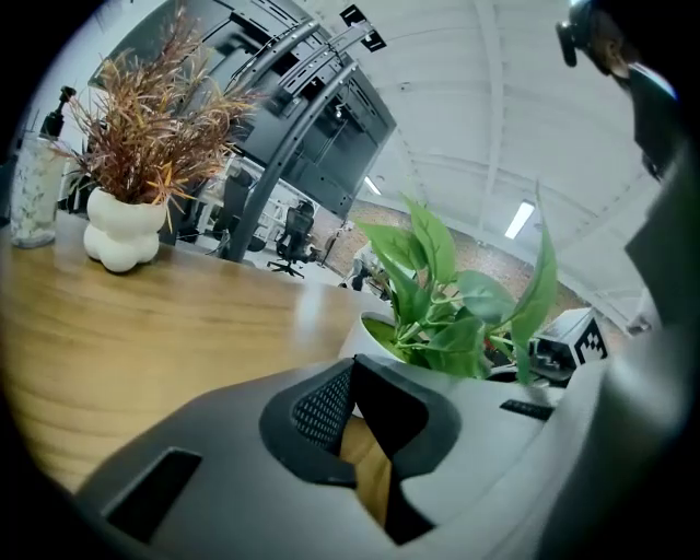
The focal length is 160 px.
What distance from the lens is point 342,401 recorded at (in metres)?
0.084

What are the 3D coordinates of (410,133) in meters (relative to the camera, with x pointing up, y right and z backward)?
(2.223, 0.914, -1.977)

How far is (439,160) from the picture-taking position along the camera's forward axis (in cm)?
220.2

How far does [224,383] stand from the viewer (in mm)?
98

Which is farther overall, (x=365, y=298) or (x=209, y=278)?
(x=365, y=298)

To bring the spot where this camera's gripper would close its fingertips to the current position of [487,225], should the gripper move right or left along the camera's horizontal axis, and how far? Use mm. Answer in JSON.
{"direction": "right", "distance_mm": 2982}

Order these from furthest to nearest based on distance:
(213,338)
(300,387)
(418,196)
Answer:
1. (418,196)
2. (213,338)
3. (300,387)

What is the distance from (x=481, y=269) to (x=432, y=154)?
2497 millimetres

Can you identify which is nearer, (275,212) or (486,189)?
(486,189)

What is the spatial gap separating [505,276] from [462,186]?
2054 millimetres

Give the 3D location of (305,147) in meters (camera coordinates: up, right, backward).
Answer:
(0.491, -0.169, -0.510)

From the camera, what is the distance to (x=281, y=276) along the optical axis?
0.393 m

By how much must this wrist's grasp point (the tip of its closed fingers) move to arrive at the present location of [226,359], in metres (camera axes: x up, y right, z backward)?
(-0.020, -0.120, -0.010)

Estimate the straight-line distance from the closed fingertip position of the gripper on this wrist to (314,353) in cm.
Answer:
11.3

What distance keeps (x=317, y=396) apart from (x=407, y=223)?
4488 millimetres

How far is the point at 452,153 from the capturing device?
1909mm

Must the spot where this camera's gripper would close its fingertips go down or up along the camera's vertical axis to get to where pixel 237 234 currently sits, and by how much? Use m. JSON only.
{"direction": "up", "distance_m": 0.185}

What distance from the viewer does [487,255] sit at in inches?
117.78

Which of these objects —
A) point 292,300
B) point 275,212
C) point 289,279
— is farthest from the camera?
point 275,212

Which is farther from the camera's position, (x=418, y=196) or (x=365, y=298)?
(x=418, y=196)

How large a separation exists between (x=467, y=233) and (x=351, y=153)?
12.296 feet

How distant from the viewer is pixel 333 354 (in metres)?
0.215

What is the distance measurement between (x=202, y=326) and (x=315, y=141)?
0.697 m

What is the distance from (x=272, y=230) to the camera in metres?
2.844

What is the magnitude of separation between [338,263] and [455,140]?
12.626 feet

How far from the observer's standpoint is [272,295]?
28.1cm

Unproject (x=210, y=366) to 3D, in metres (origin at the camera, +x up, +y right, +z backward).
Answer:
(-0.073, -0.115, -0.102)
